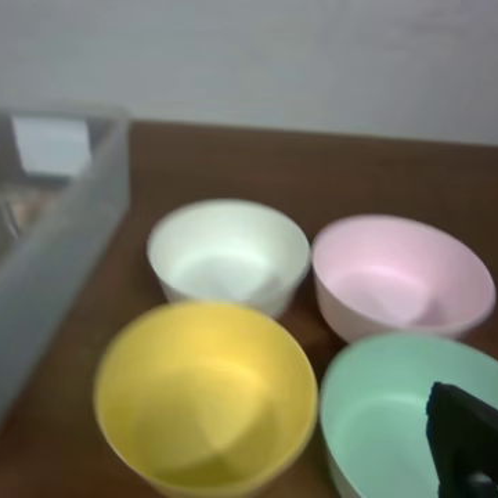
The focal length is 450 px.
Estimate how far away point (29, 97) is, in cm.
67.4
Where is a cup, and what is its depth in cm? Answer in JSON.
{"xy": [383, 372], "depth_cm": 27.6}
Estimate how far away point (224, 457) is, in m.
0.259
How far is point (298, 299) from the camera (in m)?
0.358
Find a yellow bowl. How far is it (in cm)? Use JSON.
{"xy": [205, 394], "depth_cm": 29.0}
